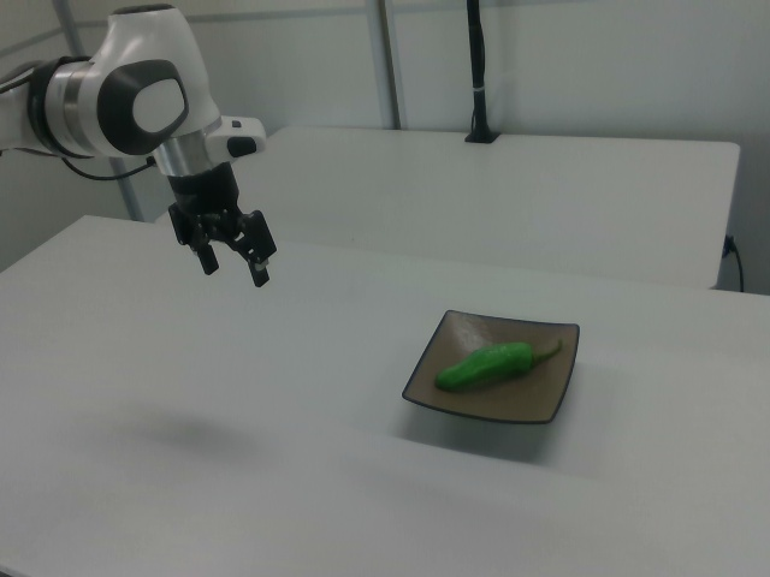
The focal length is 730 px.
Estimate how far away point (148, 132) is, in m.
0.734
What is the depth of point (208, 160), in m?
0.837
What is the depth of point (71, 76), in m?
0.725
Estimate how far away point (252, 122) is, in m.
0.868
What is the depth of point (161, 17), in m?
0.755
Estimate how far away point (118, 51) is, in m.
0.730
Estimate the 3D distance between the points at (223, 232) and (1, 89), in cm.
28.1
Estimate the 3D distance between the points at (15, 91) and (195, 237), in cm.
27.2
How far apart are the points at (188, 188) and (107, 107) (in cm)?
16.5
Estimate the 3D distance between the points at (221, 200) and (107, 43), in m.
0.213
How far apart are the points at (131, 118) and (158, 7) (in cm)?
13.5
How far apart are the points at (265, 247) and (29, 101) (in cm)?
30.2
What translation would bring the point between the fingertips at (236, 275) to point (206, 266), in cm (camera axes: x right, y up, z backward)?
-4.2, 1.3, -1.0
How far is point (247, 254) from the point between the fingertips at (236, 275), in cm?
7.2
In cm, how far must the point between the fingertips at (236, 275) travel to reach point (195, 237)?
7.4
